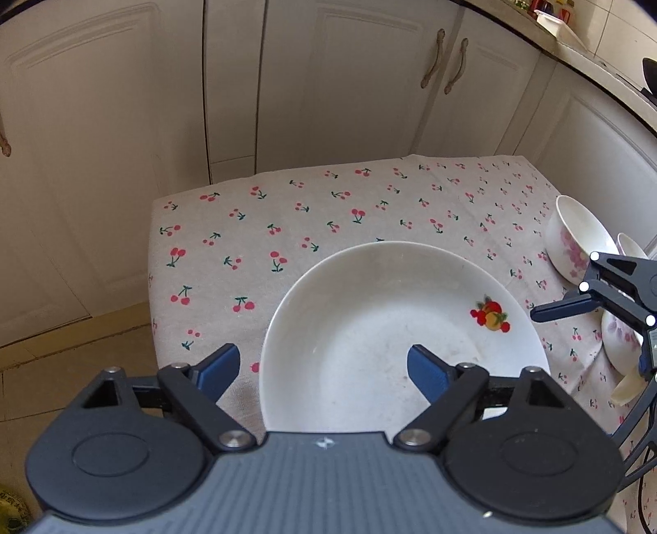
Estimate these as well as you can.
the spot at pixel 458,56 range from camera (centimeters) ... 47.8
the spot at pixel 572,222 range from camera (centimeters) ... 27.8
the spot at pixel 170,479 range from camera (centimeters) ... 4.0
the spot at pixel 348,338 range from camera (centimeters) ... 19.0
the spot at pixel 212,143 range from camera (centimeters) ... 45.2
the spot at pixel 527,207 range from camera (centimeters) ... 33.2
